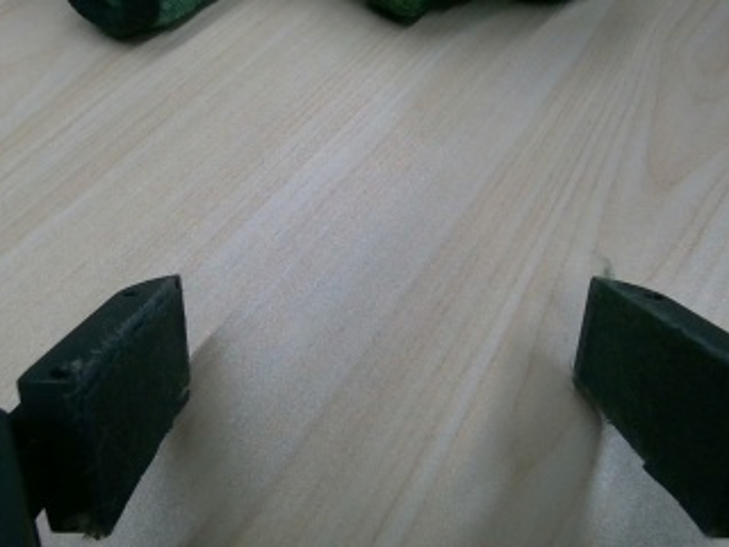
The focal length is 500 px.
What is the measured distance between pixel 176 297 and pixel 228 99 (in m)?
0.08

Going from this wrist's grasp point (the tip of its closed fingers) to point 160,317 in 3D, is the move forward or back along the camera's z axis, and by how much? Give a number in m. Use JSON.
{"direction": "back", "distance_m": 0.038}

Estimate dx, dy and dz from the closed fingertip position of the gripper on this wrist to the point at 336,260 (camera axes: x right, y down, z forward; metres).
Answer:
(-0.011, -0.010, 0.002)

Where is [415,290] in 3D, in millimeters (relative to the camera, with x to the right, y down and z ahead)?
(12, 4, 113)

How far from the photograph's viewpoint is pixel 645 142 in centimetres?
13.7

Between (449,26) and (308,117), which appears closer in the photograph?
(308,117)

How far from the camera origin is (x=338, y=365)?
104mm

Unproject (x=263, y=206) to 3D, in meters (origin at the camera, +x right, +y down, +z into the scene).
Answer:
(-0.025, -0.017, 0.122)

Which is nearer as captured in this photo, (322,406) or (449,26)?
(322,406)

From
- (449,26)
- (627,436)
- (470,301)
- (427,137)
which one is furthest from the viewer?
(449,26)

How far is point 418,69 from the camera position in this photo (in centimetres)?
14.8

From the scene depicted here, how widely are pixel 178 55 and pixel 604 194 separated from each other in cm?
12.7

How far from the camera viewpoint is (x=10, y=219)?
11.7 cm

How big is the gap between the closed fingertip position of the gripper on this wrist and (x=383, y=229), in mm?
20

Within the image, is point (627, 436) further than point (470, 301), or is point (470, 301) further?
point (470, 301)

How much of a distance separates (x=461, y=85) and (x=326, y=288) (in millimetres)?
76

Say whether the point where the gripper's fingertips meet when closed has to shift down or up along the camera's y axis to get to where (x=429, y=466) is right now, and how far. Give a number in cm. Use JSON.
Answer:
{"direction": "down", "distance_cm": 3.0}

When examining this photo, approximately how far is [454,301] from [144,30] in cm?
12.7

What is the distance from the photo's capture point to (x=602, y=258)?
0.12 metres

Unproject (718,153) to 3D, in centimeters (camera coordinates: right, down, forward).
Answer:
(9.5, -3.2, 13.6)

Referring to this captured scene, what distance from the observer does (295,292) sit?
0.11 metres

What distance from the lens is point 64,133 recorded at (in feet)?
0.43

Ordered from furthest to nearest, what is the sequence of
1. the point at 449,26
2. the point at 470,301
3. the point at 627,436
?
the point at 449,26 > the point at 470,301 > the point at 627,436

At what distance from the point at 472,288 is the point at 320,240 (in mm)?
37

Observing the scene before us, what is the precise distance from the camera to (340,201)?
124 mm

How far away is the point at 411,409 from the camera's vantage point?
10.1 cm

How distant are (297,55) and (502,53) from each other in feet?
0.20
